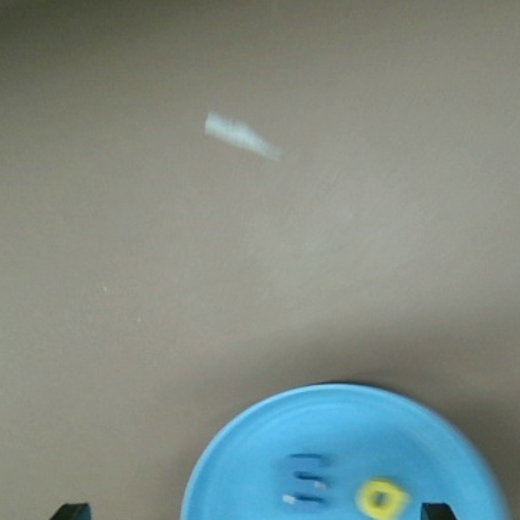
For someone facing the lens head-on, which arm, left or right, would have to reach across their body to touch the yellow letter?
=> right
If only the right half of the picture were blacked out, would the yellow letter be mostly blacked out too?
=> yes
